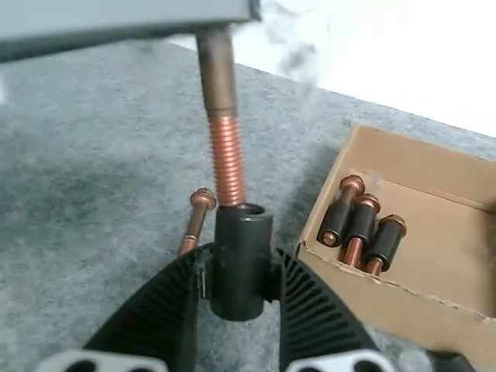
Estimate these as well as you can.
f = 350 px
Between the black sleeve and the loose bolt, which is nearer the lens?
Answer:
black sleeve
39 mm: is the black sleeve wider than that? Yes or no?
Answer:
No.
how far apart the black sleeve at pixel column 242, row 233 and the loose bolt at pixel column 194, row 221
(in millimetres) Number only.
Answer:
149
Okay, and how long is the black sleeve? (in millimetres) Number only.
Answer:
39
